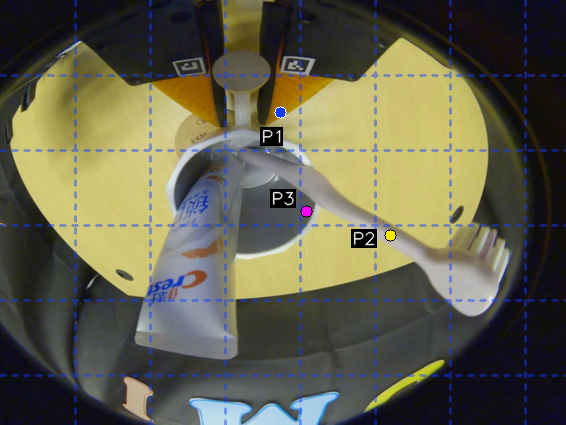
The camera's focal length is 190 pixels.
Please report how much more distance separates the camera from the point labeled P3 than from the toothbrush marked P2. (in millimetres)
46

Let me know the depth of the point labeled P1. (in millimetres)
111

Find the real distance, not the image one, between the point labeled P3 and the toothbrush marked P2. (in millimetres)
57

